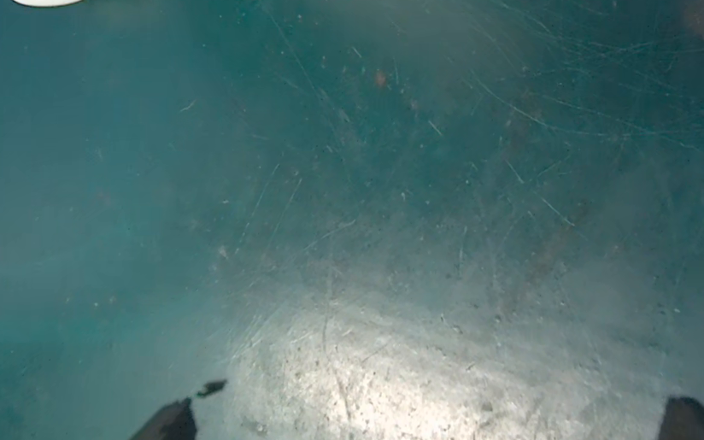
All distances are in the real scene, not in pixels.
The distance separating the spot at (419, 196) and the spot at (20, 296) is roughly 0.255 m.
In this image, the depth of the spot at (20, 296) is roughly 0.371 m.
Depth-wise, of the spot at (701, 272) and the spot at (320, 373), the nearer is the spot at (701, 272).
